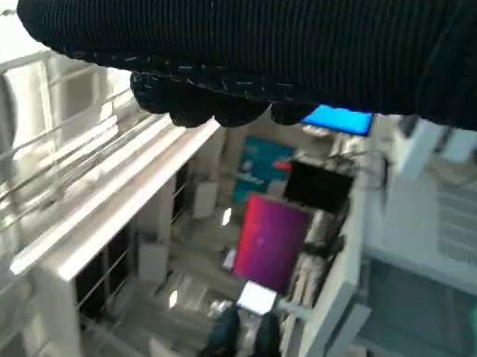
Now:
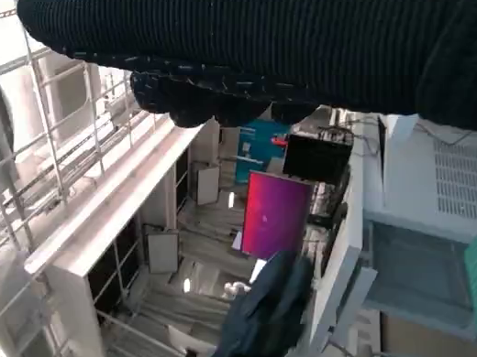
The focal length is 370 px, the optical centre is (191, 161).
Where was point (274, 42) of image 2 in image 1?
on the gripper
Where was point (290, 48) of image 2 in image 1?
on the gripper
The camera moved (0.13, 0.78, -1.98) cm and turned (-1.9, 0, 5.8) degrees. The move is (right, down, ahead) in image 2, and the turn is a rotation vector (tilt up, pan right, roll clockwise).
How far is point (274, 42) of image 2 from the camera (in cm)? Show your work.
Same point in image 1: it moves with the camera, so can't triangulate
Estimated depth ≈ 6.2 cm
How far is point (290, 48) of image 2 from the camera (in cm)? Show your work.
Same point in image 1: it moves with the camera, so can't triangulate
Estimated depth ≈ 6.1 cm
